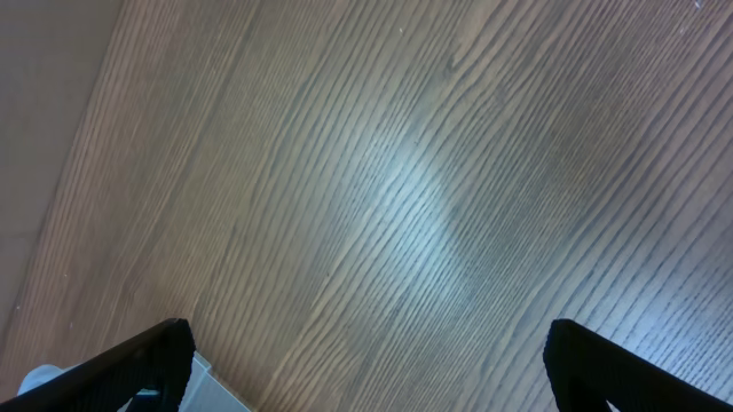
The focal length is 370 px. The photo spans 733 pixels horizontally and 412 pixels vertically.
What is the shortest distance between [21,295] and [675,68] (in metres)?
0.78

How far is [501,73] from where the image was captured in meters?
0.32

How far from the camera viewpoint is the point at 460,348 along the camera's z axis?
0.34m

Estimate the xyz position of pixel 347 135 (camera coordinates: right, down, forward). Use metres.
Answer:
(-0.015, -0.066, 0.358)

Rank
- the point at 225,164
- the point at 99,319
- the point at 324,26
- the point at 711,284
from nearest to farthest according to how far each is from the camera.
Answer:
1. the point at 711,284
2. the point at 324,26
3. the point at 225,164
4. the point at 99,319

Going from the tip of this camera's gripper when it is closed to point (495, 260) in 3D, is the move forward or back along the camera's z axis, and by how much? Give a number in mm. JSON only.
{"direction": "forward", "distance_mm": 232}

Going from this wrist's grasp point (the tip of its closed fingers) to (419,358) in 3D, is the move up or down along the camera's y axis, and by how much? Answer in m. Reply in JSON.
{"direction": "down", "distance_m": 0.112}

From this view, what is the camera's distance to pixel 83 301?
47.6 cm

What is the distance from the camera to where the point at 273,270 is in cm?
39.2

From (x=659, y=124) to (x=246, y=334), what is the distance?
0.43 metres

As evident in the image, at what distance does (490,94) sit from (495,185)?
79 mm

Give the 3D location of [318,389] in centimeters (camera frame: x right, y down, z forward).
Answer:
(-4.6, 19.3, 38.5)

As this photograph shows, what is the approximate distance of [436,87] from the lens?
0.33 m

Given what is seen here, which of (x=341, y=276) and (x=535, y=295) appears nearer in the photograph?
(x=535, y=295)

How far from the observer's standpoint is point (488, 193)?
1.065ft

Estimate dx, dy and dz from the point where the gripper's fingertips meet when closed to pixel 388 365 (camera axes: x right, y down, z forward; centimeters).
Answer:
(2.5, 12.2, 26.6)

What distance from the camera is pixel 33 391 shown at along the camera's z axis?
0.198ft

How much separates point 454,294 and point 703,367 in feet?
0.64

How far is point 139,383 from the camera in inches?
2.99

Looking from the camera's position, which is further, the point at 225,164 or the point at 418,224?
the point at 225,164

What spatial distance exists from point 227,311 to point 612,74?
0.43 metres

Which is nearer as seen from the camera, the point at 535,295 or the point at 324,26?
the point at 535,295

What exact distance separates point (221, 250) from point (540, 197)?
32.5cm

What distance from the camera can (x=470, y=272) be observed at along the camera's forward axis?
33.3cm

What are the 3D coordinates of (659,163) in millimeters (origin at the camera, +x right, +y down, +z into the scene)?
(231, -32, 287)

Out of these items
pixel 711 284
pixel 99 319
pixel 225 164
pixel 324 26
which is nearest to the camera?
pixel 711 284

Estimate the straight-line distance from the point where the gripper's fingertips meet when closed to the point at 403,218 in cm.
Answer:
25.7
